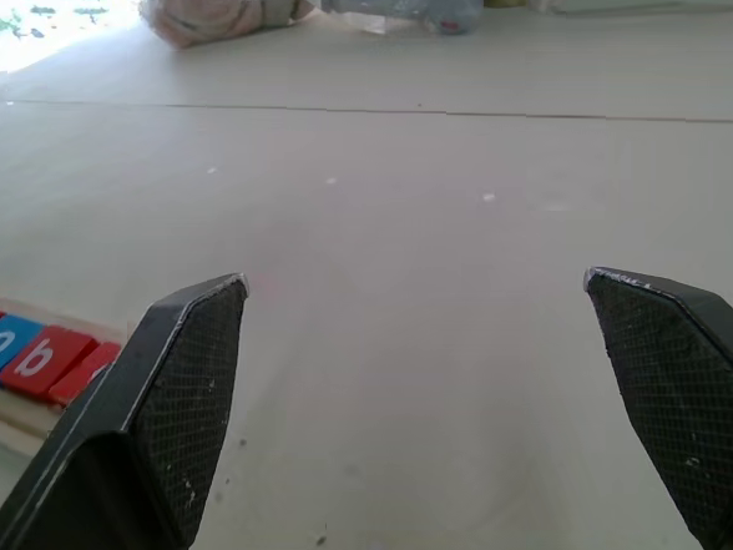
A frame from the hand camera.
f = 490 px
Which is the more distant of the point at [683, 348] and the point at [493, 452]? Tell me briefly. The point at [493, 452] is further away.
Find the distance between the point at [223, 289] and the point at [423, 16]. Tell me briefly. About 448 mm.
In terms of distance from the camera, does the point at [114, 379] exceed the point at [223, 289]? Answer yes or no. no
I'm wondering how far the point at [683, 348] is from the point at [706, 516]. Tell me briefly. Somewhere around 23 mm.
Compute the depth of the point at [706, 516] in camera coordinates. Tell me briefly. 68 mm from the camera.
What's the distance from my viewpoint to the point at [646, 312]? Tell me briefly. Approximately 81 mm.
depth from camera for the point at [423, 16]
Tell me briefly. Close to 456 mm.
